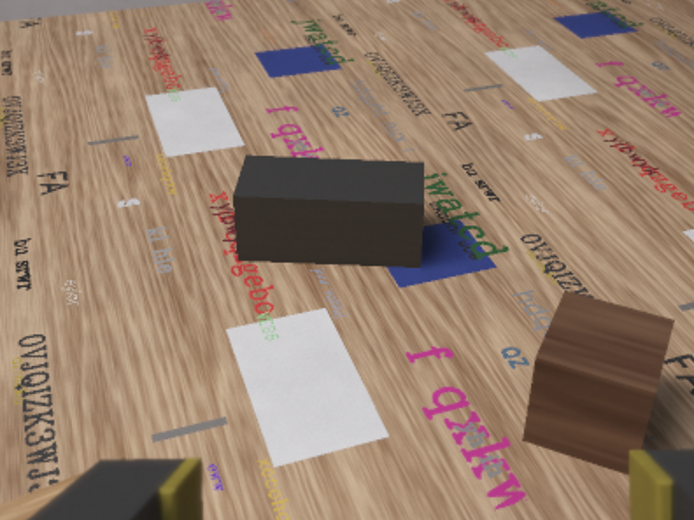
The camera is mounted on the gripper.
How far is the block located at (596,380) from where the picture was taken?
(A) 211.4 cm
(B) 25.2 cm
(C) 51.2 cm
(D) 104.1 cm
B
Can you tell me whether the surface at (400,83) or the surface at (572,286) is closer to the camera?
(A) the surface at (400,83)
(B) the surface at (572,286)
B
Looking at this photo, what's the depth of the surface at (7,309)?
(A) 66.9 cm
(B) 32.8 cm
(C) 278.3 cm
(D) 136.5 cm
B
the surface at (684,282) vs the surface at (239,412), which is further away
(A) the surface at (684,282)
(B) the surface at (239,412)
A
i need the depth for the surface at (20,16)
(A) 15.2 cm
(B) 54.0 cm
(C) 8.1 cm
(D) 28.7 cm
B
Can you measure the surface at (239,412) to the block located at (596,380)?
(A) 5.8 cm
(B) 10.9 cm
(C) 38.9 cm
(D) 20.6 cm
B
